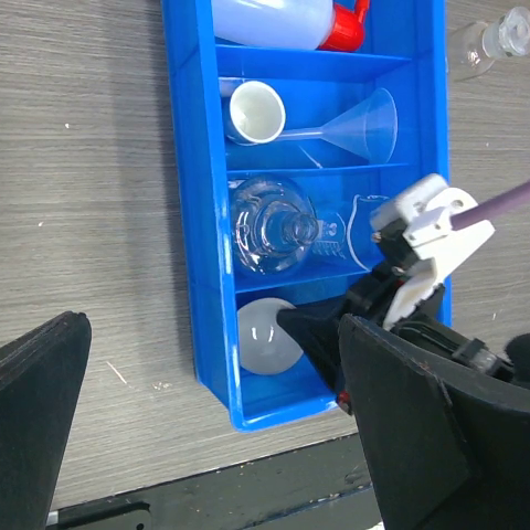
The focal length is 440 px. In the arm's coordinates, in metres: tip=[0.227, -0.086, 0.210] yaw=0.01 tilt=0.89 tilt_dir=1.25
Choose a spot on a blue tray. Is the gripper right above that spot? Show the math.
Blue tray: pixel (400, 57)
Spot straight below the gripper: (120, 278)
Offset right in the image ≈ 0.207 m
Offset up in the image ≈ 0.172 m
Image right, in the arm's axes = (cos(yaw), sin(yaw)) = (cos(0.01), sin(0.01)) = (1.000, 0.010)
Image up, in the arm's axes = (-sin(yaw), cos(yaw)) = (-0.010, 1.000)
Move = offset right × image right + offset up × image up = 0.207 × (1.000, 0.010) + 0.172 × (-0.010, 1.000) = (0.205, 0.174) m
Target = tip + move = (0.227, -0.086) + (0.205, 0.174) = (0.432, 0.088) m
Length of the move = √(0.205² + 0.174²) = 0.269 m
Lined up (within 0.02 m)? 0.269 ≥ 0.02, so no
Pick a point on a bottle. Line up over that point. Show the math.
Bottle: pixel (483, 43)
Spot straight below the gripper: (120, 278)
Offset right in the image ≈ 0.293 m
Offset up in the image ≈ 0.195 m
Image right, in the arm's axes = (cos(yaw), sin(yaw)) = (cos(0.01), sin(0.01)) = (1.000, 0.010)
Image up, in the arm's axes = (-sin(yaw), cos(yaw)) = (-0.010, 1.000)
Move = offset right × image right + offset up × image up = 0.293 × (1.000, 0.010) + 0.195 × (-0.010, 1.000) = (0.291, 0.198) m
Target = tip + move = (0.227, -0.086) + (0.291, 0.198) = (0.518, 0.112) m
Length of the move = √(0.291² + 0.198²) = 0.352 m
Lined up before the move (within 0.02 m)? 0.352 ≥ 0.02, so no
